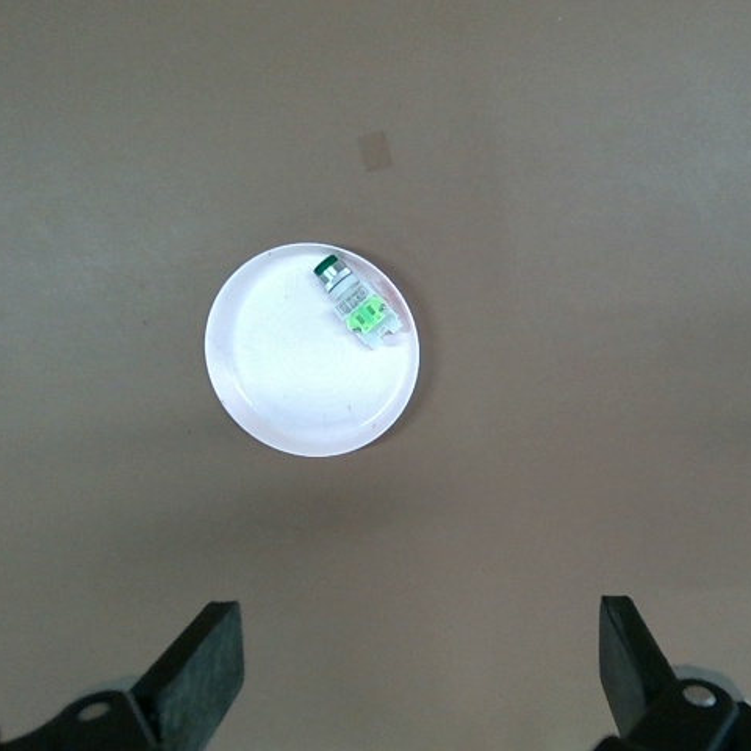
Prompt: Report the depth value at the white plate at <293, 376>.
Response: 54.2 centimeters

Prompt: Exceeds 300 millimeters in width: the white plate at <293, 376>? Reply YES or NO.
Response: NO

